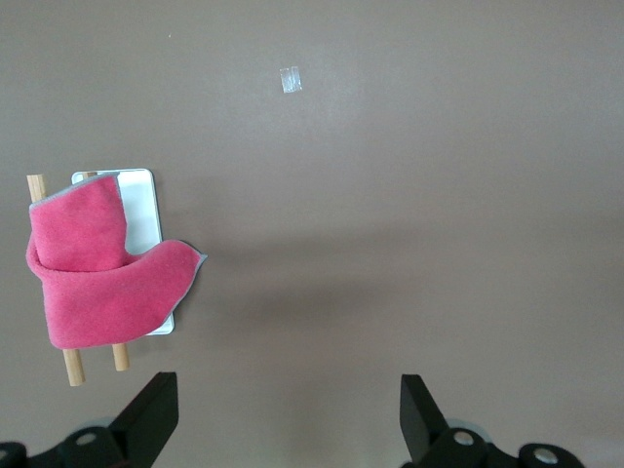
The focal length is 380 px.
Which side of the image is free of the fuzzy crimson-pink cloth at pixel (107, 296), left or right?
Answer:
Right.
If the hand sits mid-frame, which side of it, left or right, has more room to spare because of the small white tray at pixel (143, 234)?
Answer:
Right.
